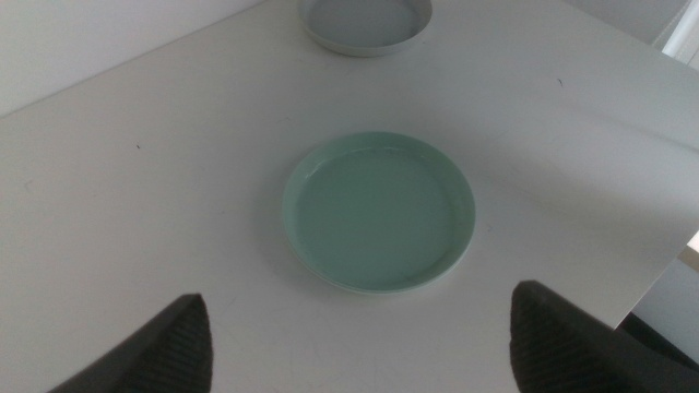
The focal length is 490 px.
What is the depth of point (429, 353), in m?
0.412
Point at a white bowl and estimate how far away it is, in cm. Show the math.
Location: (360, 27)
Edge pixels: (305, 28), (424, 28)
Size in the image = 424 - 305 = 119 px
True size ~ 17.0 cm
Depth = focal length * true size / size in the image = 490 * 17.0 / 119 = 70.0 cm
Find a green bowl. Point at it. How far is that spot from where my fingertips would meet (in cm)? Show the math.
Where the fingertips would meet: at (365, 325), depth ~ 11.9 cm
Green bowl: at (379, 207), depth ~ 48.7 cm
Forward = object depth - fingertip depth = 48.7 - 11.9 = 36.8 cm
Right of the fingertips ~ 2.6 cm
Down from the fingertips ~ -2.0 cm
Total distance = sqrt(forward**2 + right**2 + down**2) = sqrt(36.8**2 + 2.6**2 + (-2.0)**2) = 36.9 cm
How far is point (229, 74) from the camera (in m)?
0.642
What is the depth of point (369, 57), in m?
0.667
